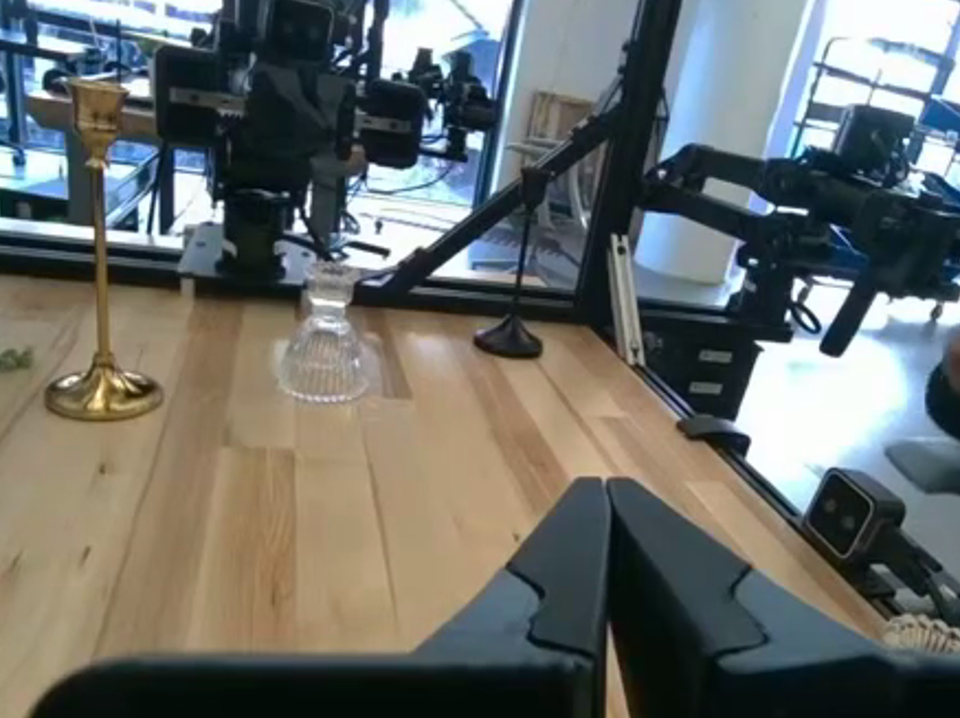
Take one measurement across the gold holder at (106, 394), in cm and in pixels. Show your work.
Physical span ≈ 20.1 cm
Edge pixels: (105, 82), (105, 420)
Span in the image = 420 - 82 = 338 px
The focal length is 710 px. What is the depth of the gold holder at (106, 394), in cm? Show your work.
Depth = focal length × physical span / span in the image = 710 × 20.1 / 338 = 42.2 cm
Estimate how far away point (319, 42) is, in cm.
52.1
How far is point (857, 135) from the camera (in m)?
0.752
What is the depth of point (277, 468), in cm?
43.4
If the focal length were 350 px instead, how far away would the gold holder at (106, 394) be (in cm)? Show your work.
Depth = focal length × physical span / span in the image = 350 × 20.1 / 338 = 20.8 cm
